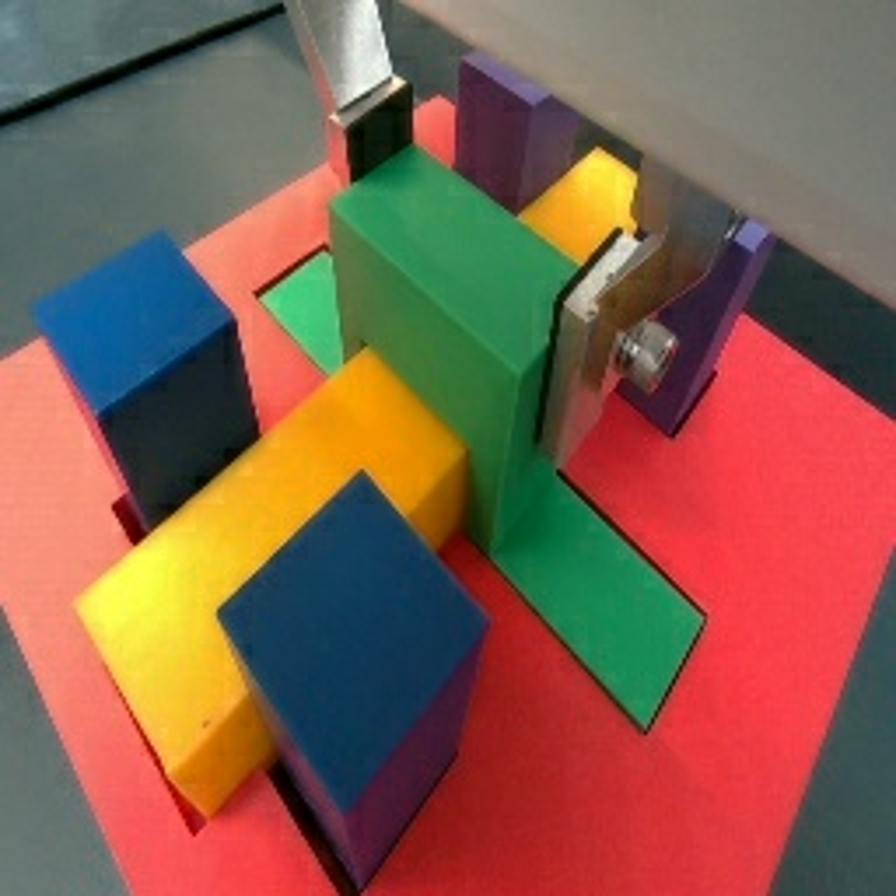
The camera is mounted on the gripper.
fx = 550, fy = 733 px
- Determine the physical width of the green block at <610, 607>. Tell me briefly.
- It's about 3.1 cm across.
- How far away from the viewer does the green block at <610, 607> sit? Tell me briefly.
- I'd say 14.5 cm.
